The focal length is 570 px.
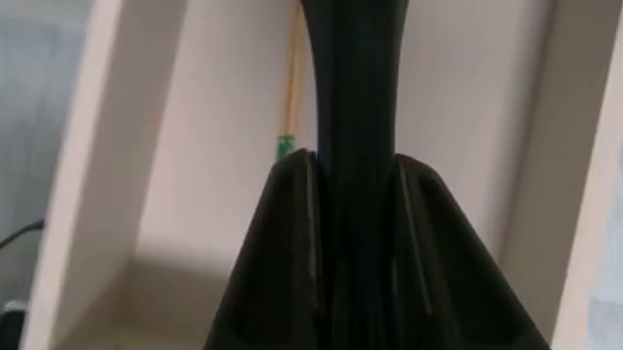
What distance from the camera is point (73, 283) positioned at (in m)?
0.396

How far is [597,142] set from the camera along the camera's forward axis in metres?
0.382

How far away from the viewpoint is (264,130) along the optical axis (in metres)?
0.526

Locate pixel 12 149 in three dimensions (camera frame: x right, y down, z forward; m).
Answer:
(-0.504, -0.044, 0.948)

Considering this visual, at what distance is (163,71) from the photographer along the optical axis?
0.488m

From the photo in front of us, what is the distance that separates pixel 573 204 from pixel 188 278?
0.335 meters

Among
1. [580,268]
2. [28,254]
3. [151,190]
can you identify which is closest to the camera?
[580,268]

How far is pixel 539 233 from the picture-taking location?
441 mm

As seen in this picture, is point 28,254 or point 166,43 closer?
point 166,43

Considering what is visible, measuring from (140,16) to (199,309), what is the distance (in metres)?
0.267

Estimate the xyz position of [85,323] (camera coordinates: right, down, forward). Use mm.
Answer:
(-175, 115, 432)

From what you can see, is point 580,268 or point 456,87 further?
point 456,87

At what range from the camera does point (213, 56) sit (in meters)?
0.519

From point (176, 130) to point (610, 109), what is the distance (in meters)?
0.354

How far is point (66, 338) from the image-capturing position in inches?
15.95

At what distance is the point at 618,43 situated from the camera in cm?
37.1

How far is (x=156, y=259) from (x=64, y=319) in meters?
0.134

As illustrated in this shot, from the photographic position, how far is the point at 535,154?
19.21 inches

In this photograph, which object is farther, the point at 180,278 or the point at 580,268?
the point at 180,278

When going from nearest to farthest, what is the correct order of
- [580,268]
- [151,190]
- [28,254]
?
[580,268] < [151,190] < [28,254]

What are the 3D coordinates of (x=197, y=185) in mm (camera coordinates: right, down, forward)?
(-106, 9, 525)

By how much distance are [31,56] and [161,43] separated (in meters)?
0.604

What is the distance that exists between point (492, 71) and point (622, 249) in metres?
0.525
